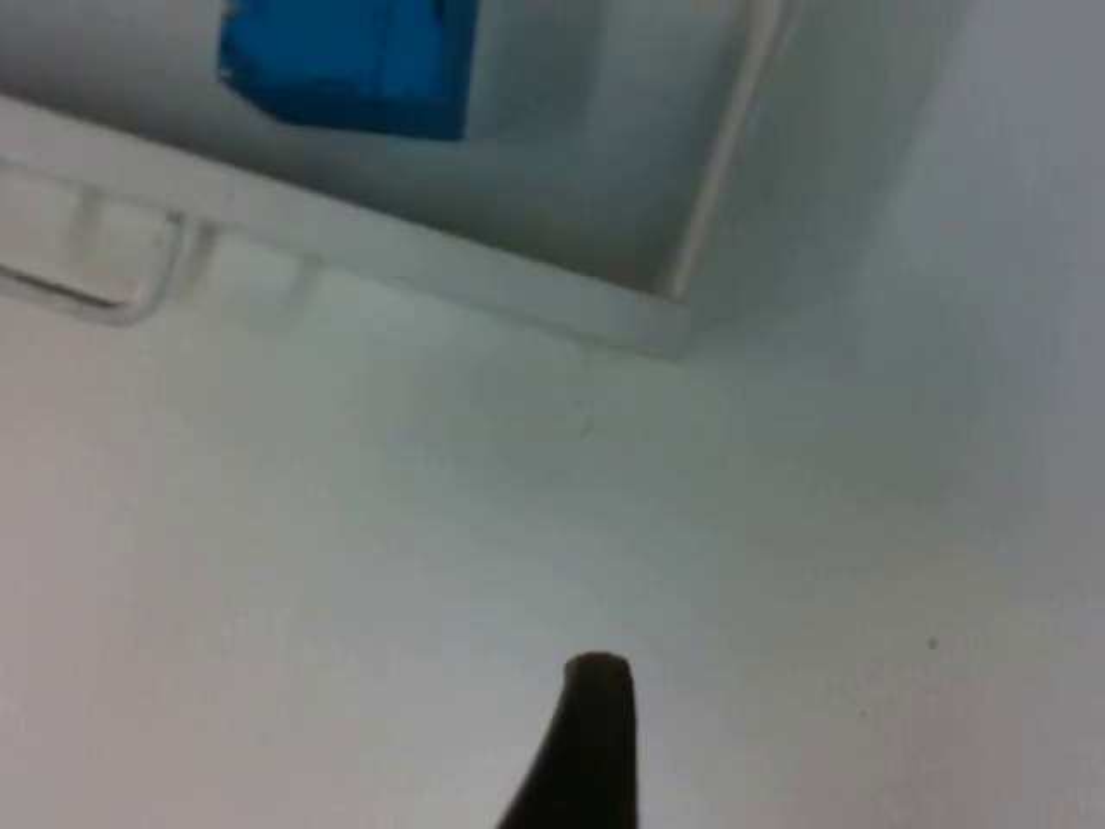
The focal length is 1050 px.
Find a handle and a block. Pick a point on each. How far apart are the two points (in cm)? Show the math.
Handle: at (121, 313), depth ≈ 29.7 cm
Block: at (346, 64), depth ≈ 24.1 cm
Difference in the image plane ≈ 8.9 cm
Depth difference = 29.7 - 24.1 = 5.6 cm
Distance = √(difference in the image plane² + depth difference²) = √(8.9² + 5.6²) = 10.5 cm
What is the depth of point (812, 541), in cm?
29.6
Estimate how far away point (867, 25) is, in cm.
29.5
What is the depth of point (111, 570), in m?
0.298
